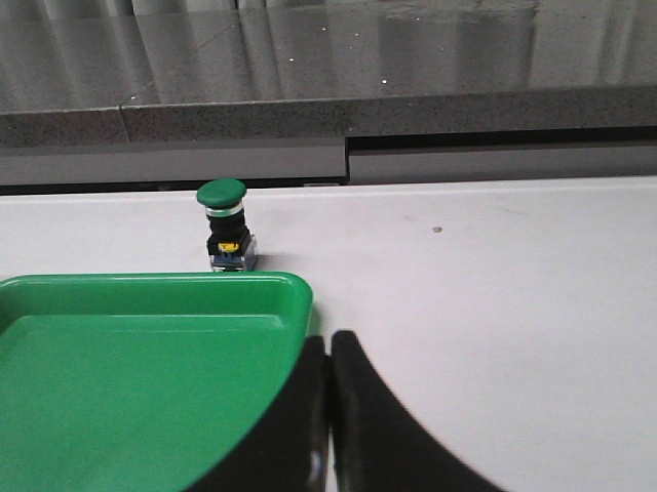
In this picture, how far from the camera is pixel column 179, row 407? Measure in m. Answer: Approximately 0.310 meters.
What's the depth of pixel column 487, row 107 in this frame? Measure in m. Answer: Approximately 0.477 meters.
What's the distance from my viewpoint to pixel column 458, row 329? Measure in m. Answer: Approximately 0.350 meters.
